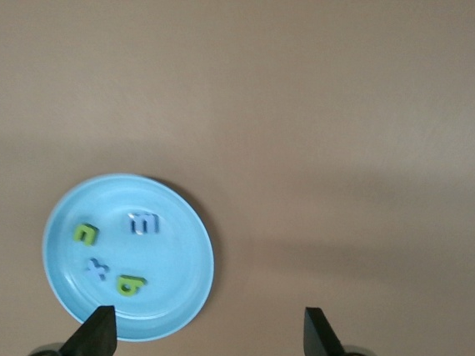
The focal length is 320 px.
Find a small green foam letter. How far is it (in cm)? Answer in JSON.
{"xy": [86, 233], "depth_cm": 38.8}
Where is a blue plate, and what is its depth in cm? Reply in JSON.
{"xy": [126, 245], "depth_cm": 38.8}
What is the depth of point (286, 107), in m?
0.355
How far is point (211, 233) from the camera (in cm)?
38.3
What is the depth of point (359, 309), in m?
0.388
